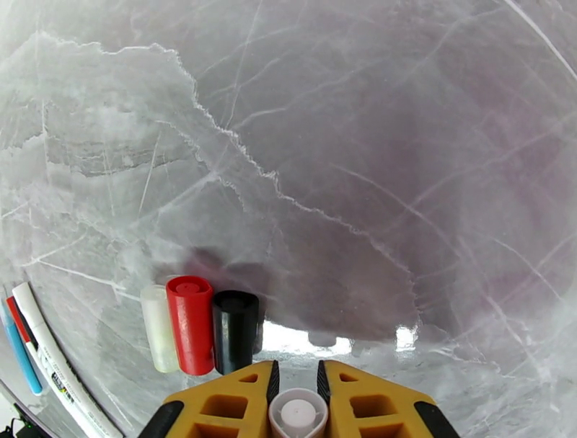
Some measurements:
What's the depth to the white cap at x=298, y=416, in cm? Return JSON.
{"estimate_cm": 6}
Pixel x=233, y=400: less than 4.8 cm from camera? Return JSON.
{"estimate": false}
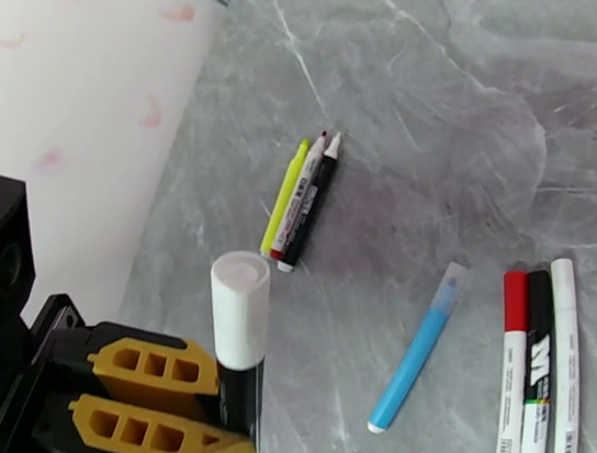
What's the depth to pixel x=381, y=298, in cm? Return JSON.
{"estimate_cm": 36}
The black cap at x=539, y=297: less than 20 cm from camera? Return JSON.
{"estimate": false}
